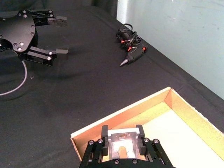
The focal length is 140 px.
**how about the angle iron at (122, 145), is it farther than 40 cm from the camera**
no

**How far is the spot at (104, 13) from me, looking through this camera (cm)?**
61.2 cm

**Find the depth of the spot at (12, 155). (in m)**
0.198 m

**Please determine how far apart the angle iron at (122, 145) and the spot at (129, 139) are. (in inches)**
0.4 in

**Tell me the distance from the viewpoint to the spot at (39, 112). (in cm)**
24.9 cm

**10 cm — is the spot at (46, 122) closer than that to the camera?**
no

